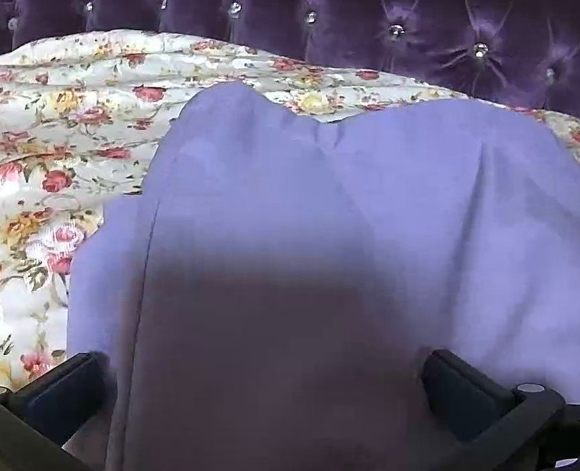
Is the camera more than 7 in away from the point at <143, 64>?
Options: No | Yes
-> Yes
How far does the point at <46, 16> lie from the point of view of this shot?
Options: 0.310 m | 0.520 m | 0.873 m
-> 0.520 m
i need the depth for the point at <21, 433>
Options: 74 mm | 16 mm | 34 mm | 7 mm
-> 74 mm
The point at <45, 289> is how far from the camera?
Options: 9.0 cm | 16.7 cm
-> 16.7 cm
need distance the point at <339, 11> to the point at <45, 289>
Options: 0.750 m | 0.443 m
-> 0.443 m
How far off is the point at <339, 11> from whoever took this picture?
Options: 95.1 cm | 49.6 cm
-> 49.6 cm
